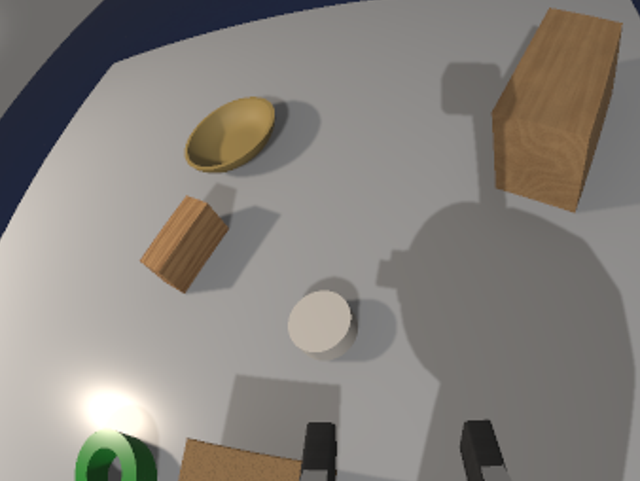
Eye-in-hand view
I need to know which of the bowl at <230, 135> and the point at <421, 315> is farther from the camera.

The bowl at <230, 135>

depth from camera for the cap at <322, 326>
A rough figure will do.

Approx. 231 mm

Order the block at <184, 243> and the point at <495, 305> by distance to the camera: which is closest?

The point at <495, 305>

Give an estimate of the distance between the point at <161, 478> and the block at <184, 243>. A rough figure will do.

Approx. 146 mm

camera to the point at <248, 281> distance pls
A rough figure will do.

Approx. 283 mm

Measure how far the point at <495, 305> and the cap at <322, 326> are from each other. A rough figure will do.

Approx. 91 mm

